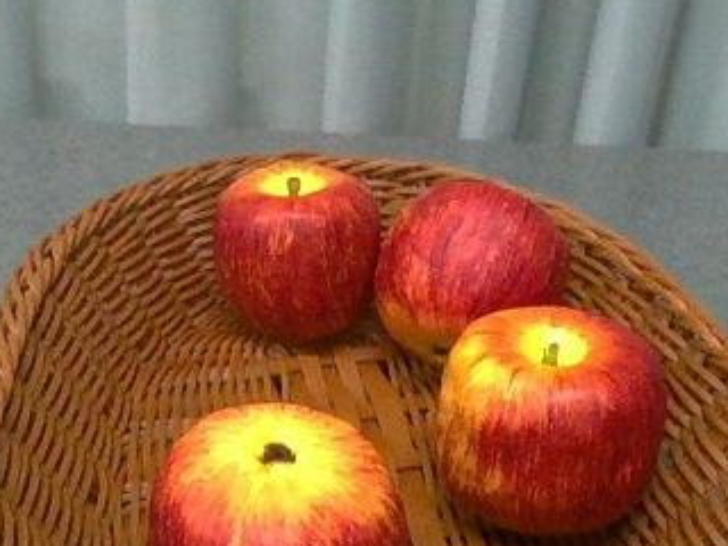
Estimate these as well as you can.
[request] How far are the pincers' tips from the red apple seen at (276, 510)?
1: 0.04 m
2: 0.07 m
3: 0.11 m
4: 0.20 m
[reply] 3
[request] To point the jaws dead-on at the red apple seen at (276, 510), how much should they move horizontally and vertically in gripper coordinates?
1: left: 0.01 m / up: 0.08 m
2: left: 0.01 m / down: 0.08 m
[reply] 2
